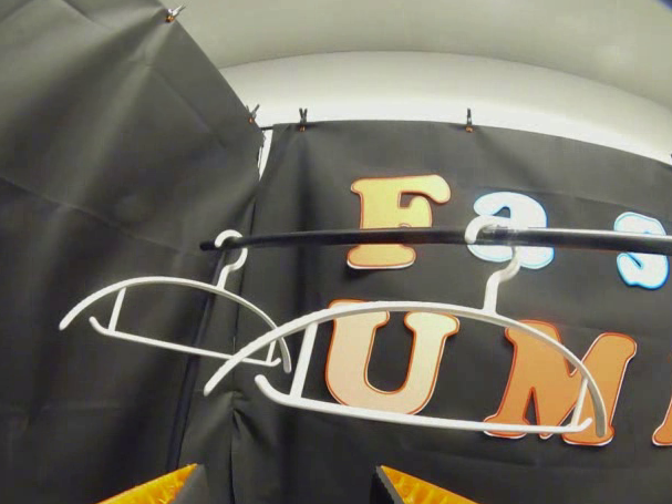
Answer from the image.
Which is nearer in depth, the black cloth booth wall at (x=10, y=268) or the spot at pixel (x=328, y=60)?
the black cloth booth wall at (x=10, y=268)

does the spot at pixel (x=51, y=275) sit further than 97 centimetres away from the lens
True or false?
false

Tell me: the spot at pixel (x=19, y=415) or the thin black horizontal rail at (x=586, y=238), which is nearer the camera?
the thin black horizontal rail at (x=586, y=238)

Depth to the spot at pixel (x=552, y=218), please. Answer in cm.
77.5 centimetres

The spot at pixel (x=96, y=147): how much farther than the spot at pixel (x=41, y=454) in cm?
16.7 centimetres

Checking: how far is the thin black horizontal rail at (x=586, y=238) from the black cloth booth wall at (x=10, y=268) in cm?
63.9 centimetres

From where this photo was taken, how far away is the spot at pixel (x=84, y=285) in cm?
45.9 centimetres

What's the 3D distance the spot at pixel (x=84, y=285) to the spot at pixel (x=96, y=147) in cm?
26.4 centimetres

